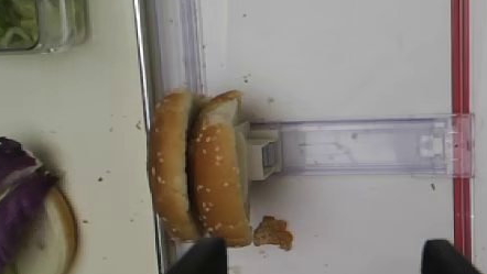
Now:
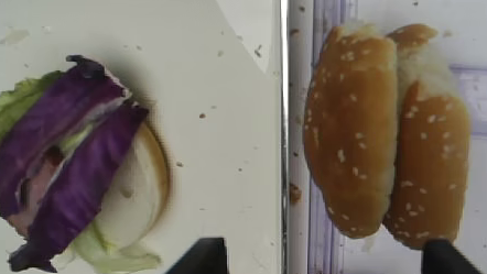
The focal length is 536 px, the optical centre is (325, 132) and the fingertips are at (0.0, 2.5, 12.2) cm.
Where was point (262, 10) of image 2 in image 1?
[135, 94]
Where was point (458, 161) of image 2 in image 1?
[227, 166]
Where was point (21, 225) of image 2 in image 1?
out of view
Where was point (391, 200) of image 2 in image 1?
[189, 200]
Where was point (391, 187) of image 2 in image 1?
[185, 188]
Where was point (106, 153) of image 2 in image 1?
[20, 209]
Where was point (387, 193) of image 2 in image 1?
[183, 193]
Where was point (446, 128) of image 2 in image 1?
[217, 144]
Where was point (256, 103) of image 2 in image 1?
[138, 165]
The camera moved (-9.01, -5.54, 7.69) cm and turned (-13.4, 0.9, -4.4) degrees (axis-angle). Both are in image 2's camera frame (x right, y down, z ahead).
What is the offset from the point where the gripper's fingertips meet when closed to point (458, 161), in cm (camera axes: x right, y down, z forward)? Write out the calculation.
Match in image 1: (227, 166)
Lens distortion: small
Without the rotation = (227, 166) rotated by (13.4, -0.9, 4.4) degrees = (219, 32)
Disparity in x = 219 - 458 = -239 px
Pixels from centre = 219 - 325 = -106 px
Depth = (focal length * move right - pixels from centre * move ahead) / disparity = (536 * (-9.01) - (-106) * 7.69) / (-239) = (-4829.36 - (-815.14)) / (-239) = -4014.22 / (-239) = 16.8 cm
Right of the camera = (x - centre x) * depth / focal length = (458 - 325) * 16.8 / 536 = 4.2 cm
Down from the camera = (y - centre y) * depth / focal length = (161 - 132) * 16.8 / 536 = 0.9 cm
Offset = (right, down, depth) - fingertips = (4.2, 0.9, 16.8) - (0.0, 2.5, 12.2) = (4.2, -1.6, 4.6) cm
Between the fingers? no
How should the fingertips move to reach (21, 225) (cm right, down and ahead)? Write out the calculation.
Match in image 1: out of view, so can't triangulate
Estimated depth: about 27.5 cm
Right of the camera: about -15.4 cm
Down from the camera: about 4.7 cm
Offset = (right, down, depth) - fingertips = (-15.4, 4.7, 27.5) - (0.0, 2.5, 12.2) = (-15.4, 2.2, 15.3) cm
Between the fingers? no
